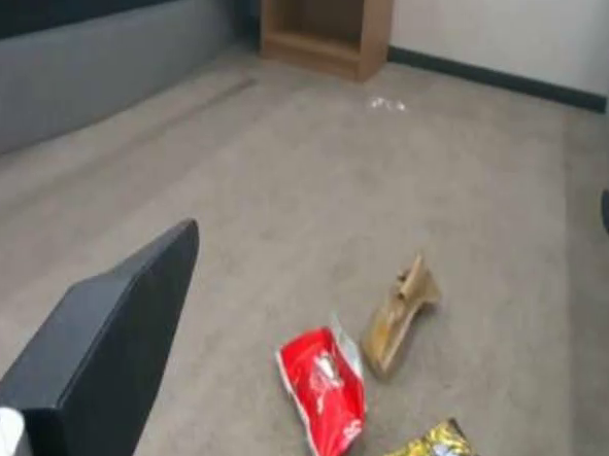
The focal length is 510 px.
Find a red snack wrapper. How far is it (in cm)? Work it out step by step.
Position in the image: (318, 362)
Edges: (307, 333), (351, 442)
Apparent span = sqrt((351 - 307)**2 + (442 - 333)**2) = 118 px
Physical span ~ 14.4 cm
Distance from the camera = focal length * physical span / apparent span = 510 * 14.4 / 118 = 62.2 cm
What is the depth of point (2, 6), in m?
0.990
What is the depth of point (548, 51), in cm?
183.3
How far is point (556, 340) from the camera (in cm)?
81.2
